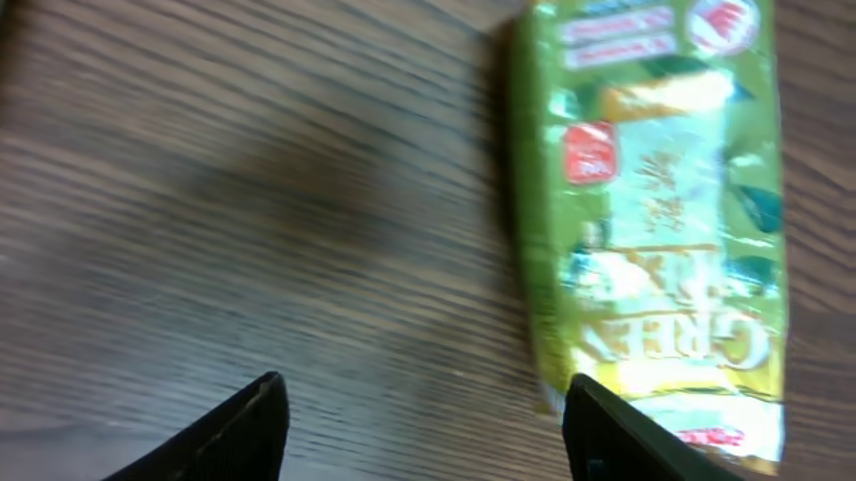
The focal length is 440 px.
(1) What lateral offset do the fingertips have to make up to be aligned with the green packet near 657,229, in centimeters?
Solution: 6.2 right
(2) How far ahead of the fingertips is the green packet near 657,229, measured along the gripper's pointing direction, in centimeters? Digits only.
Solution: 3.5
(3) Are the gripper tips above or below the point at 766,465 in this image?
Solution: above
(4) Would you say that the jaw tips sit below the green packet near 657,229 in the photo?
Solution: yes
